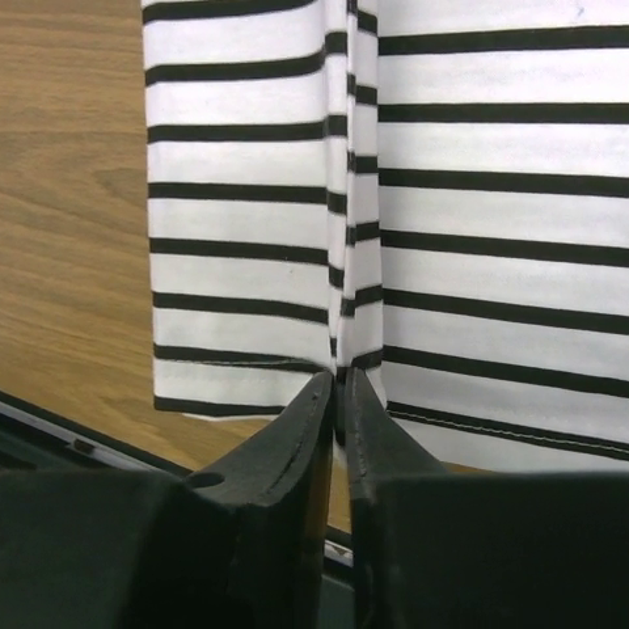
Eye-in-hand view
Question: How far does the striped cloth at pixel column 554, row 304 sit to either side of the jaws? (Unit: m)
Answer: 0.067 right

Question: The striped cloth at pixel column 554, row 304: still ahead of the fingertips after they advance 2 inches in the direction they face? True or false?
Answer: False

